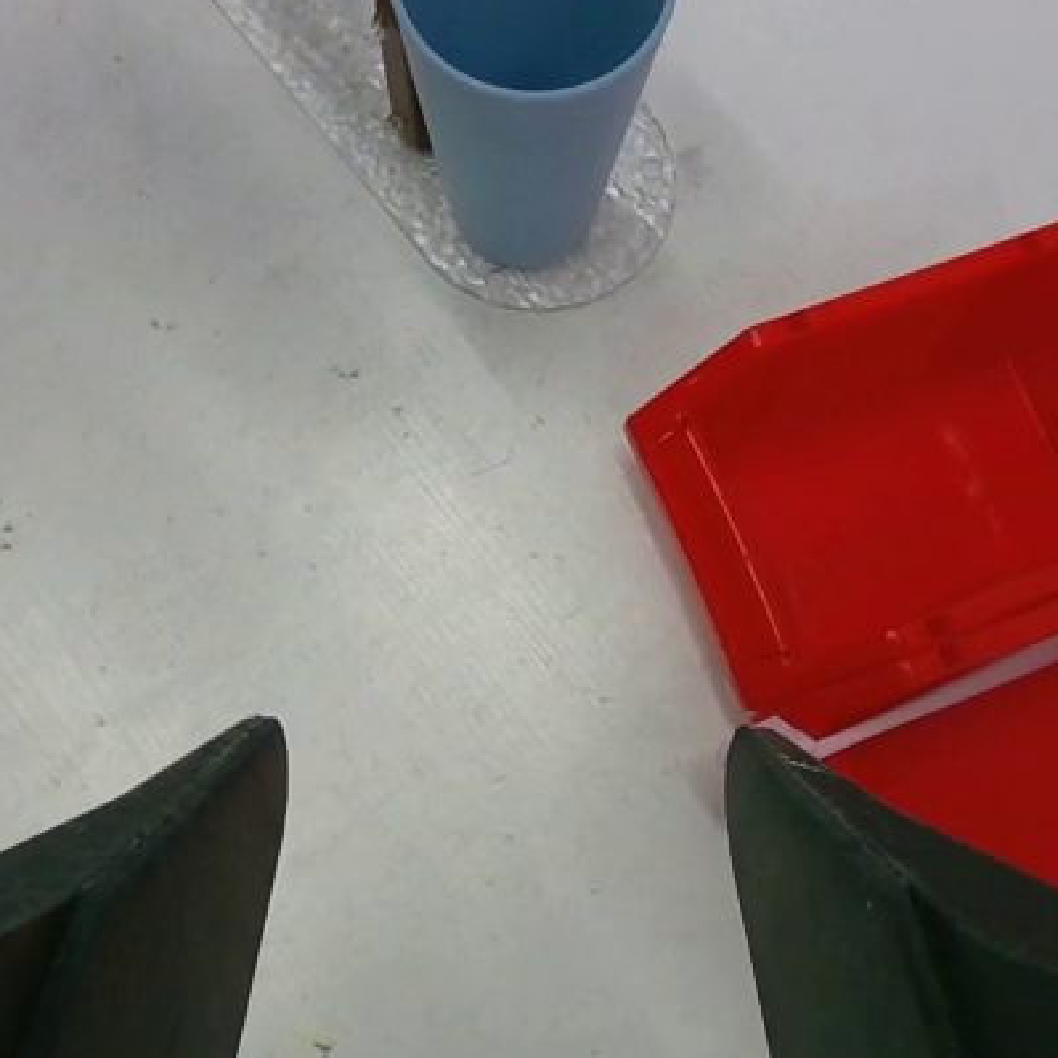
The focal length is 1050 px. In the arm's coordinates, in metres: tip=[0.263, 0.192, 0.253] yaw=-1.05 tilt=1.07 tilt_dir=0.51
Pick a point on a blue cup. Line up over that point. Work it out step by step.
Blue cup: at (542, 147)
Where the gripper would land: (493, 799)
Offset right in the picture ≈ 0.013 m
Offset up in the picture ≈ 0.204 m
Picture right, in the arm's axes = (cos(yaw), sin(yaw)) = (cos(-1.05), sin(-1.05)) = (0.498, -0.867)
Picture up, in the arm's axes = (-sin(yaw), cos(yaw)) = (0.867, 0.498)
Move = offset right × picture right + offset up × picture up = 0.013 × (0.498, -0.867) + 0.204 × (0.867, 0.498) = (0.183, 0.090) m
Goal = tip + move = (0.263, 0.192) + (0.183, 0.090) = (0.446, 0.282) m
Distance to move = √(0.183² + 0.090²) = 0.204 m
Lined up already (within 0.02 m)? 0.204 ≥ 0.02, so no
